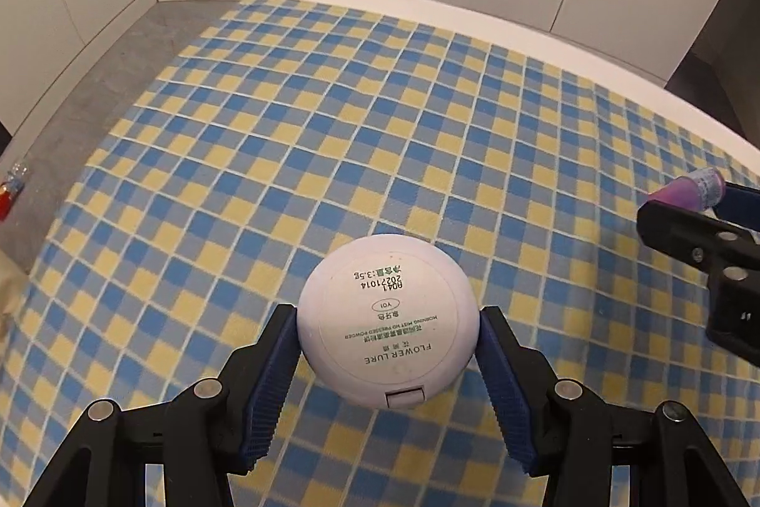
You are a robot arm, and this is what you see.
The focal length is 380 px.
quick depth q: does the round white compact need to go farther from the cam or closer to the cam to get to the blue-and-yellow checked cloth at 306,129?
Options: farther | closer
=> farther
At a 4 cm opening, is the round white compact narrow enough for the gripper fingers?
Options: No | Yes
=> No
With respect to the small purple bottle at 695,191, what is the relative position of the blue-and-yellow checked cloth at 306,129 along the camera's left/right, up/down and forward/back axes?
Options: right: 18.3 cm, then down: 3.9 cm, then forward: 8.4 cm | left: 18.3 cm, then down: 3.9 cm, then forward: 8.4 cm | left: 18.3 cm, then up: 3.9 cm, then forward: 8.4 cm | right: 18.3 cm, then up: 3.9 cm, then forward: 8.4 cm
=> left: 18.3 cm, then up: 3.9 cm, then forward: 8.4 cm
In terms of the image's left and right, which way does the round white compact go to reach the small purple bottle?
Options: right | left
=> right
For moving the blue-and-yellow checked cloth at 306,129 to the round white compact, state the direction in the image: up or down.
Options: up | down
=> down
